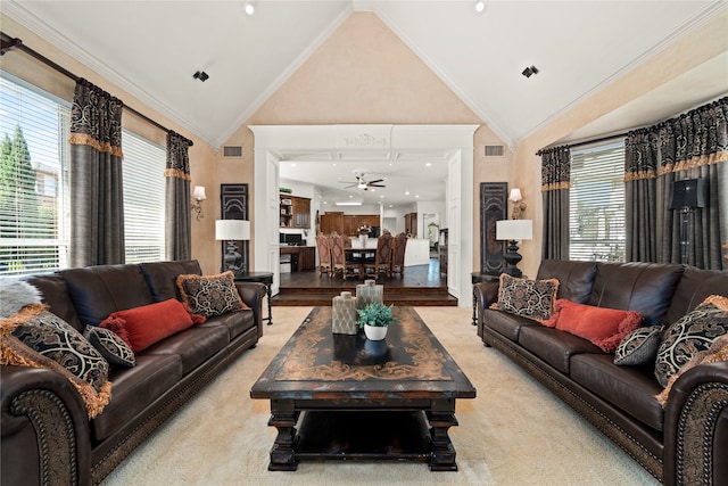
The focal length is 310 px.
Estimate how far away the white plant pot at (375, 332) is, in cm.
212.7
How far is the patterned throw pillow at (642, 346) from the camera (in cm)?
176.3
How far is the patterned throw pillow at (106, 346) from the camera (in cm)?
172.1
